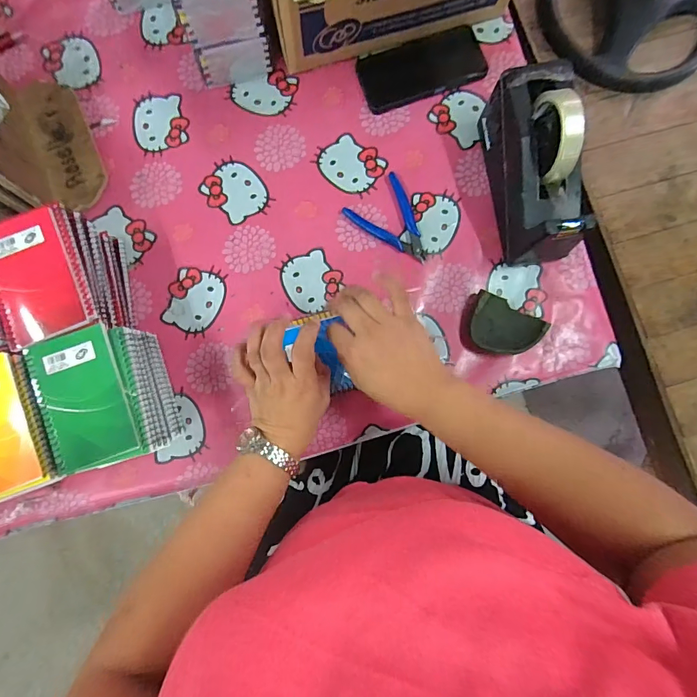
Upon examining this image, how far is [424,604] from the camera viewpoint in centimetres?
21.2

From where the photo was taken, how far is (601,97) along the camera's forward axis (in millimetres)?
922

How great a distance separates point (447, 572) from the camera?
0.721 feet

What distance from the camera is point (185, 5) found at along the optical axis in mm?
446

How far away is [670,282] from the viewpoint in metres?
0.88

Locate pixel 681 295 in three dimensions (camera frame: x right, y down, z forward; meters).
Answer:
(0.684, -0.108, 0.881)

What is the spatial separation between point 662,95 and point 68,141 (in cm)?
116.2

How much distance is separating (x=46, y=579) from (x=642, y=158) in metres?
1.84

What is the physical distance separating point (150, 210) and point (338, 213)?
0.809 feet

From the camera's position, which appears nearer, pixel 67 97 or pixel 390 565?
pixel 390 565

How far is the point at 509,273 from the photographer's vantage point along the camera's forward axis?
0.54 m

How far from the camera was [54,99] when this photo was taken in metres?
0.53

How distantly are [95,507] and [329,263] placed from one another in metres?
0.42

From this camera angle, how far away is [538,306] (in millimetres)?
530

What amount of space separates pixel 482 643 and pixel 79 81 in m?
0.74

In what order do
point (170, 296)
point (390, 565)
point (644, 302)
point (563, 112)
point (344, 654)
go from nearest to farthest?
point (344, 654)
point (390, 565)
point (563, 112)
point (170, 296)
point (644, 302)

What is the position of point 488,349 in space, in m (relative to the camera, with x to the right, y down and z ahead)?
(0.172, 0.002, 0.517)

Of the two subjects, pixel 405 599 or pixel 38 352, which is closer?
pixel 405 599

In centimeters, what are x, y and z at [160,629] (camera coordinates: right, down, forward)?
(-14.6, 21.7, 30.3)

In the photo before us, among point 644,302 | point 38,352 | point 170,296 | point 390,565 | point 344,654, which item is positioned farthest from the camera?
point 644,302

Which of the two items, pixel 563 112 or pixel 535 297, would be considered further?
pixel 535 297

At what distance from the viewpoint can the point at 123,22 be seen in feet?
1.83

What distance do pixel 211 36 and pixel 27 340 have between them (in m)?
0.41
